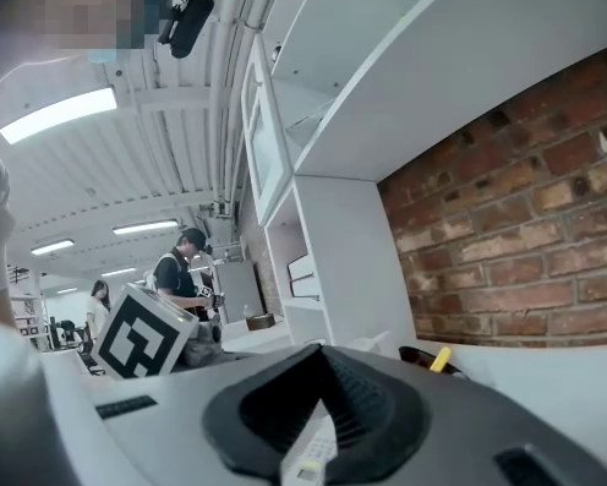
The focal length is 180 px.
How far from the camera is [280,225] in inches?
23.24

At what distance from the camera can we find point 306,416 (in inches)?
3.23

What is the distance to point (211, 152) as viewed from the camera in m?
1.800

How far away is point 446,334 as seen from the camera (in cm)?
36.6

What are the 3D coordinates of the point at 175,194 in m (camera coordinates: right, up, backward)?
(-2.202, 0.860, -2.871)

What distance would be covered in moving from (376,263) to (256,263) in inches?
94.36

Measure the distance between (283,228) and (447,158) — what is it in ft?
1.629

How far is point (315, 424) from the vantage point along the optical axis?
283 millimetres

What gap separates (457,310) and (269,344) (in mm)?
1050

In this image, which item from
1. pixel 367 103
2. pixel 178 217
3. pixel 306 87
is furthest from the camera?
pixel 178 217

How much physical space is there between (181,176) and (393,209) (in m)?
3.109

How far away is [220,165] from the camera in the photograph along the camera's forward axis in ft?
7.161

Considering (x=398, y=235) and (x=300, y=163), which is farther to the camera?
(x=398, y=235)

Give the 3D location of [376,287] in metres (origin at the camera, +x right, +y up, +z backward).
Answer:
(0.150, -0.091, -0.358)

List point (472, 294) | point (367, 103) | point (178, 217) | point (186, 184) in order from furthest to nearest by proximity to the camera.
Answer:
1. point (178, 217)
2. point (186, 184)
3. point (472, 294)
4. point (367, 103)

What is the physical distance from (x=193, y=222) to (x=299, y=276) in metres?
3.859

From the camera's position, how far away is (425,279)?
0.424 metres

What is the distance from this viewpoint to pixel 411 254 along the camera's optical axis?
1.501ft

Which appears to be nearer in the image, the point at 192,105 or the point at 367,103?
the point at 367,103

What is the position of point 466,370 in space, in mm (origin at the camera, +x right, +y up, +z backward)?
(339, -265, -249)

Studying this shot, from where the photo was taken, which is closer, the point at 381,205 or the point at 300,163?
the point at 300,163

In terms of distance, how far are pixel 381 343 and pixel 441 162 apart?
0.416m

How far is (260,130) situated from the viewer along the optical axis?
52.9 centimetres
